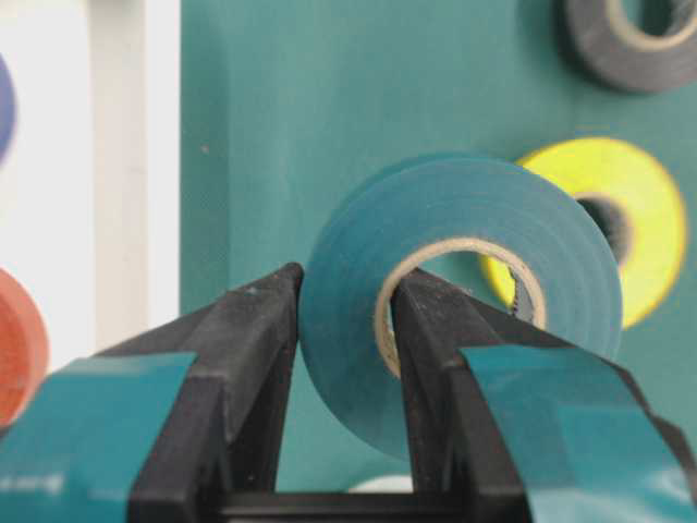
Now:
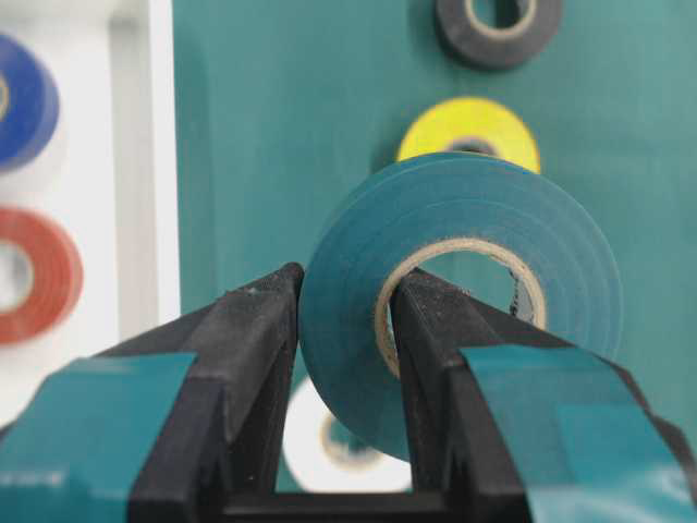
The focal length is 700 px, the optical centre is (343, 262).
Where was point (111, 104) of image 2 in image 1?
[89, 110]
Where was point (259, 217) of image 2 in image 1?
hidden
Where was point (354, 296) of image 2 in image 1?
moved
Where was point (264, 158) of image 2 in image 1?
[300, 200]
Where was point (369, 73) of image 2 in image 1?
[456, 88]
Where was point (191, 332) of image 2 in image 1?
on the gripper
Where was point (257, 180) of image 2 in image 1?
[290, 230]
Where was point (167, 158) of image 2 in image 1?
[164, 211]
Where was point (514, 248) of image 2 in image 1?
moved
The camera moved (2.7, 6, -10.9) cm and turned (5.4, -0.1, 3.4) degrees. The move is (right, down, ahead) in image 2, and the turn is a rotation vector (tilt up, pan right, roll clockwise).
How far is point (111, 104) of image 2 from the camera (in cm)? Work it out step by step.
In image 1: (89, 110)
Lens distortion: small
Without the rotation = (89, 110) rotated by (-5.4, 0.1, -3.4) degrees = (88, 193)
Disparity in y = 193 - 104 = 89 px
Pixels from centre = 193 - 262 = -69 px
Depth = (focal length * move down - pixels from centre * move ahead) / disparity = (700 * 6 - (-69) * (-10.9)) / 89 = (4200 - 752.1) / 89 = 3447.9 / 89 = 38.7 cm
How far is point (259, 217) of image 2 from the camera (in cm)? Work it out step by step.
In image 1: hidden, so can't triangulate
Depth ≈ 38.9 cm
